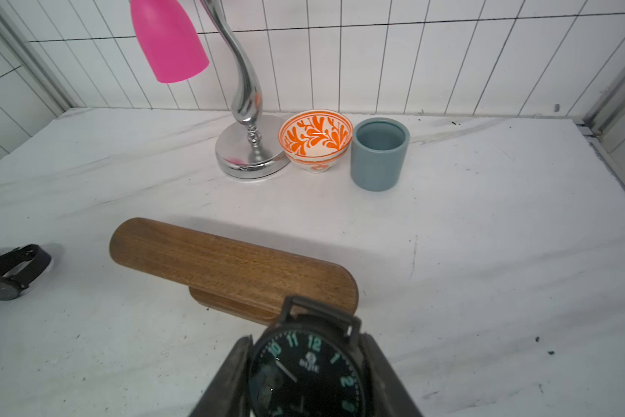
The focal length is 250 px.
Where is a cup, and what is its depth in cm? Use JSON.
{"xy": [381, 137], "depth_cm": 36.5}
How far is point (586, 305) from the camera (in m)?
0.258
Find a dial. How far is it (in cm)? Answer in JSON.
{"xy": [305, 387], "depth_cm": 6.8}
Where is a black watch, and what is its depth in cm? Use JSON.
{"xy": [33, 255], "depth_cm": 33.9}
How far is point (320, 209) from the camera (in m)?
0.364
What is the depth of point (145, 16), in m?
0.318
